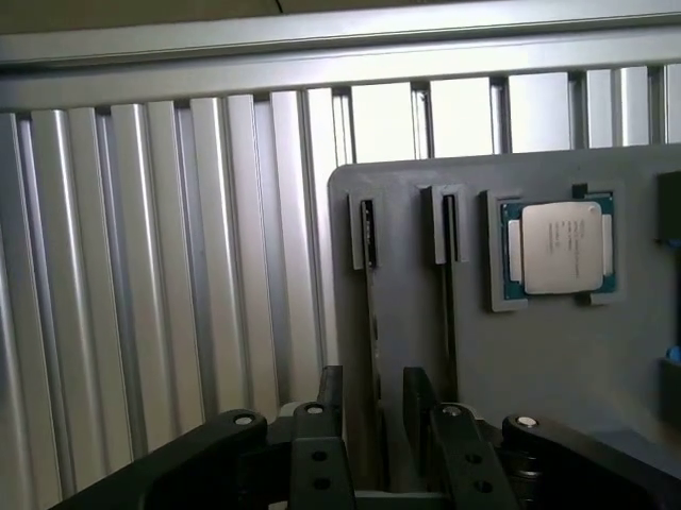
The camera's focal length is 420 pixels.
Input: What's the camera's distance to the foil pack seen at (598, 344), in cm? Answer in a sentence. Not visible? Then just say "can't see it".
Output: can't see it
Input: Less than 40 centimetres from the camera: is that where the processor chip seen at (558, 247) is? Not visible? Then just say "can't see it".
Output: yes
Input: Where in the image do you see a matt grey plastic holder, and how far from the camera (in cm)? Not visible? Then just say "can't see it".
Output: (553, 373), 21 centimetres
